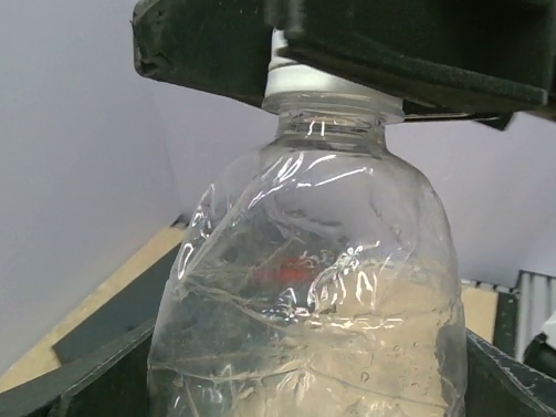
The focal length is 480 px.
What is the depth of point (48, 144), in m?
0.730
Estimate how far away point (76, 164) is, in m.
0.787
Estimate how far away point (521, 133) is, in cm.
73.3
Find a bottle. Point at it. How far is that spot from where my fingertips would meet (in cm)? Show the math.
Where the fingertips would meet: pixel (309, 330), depth ≈ 14.8 cm
Bottle: pixel (308, 356), depth ≈ 9.3 cm
Forward = object depth - fingertip depth = 9.3 - 14.8 = -5.5 cm
Right of the fingertips ≈ 0.3 cm
Down from the fingertips ≈ -0.4 cm
Straight-line distance = √(forward² + right² + down²) = √((-5.5)² + 0.3² + (-0.4)²) = 5.5 cm
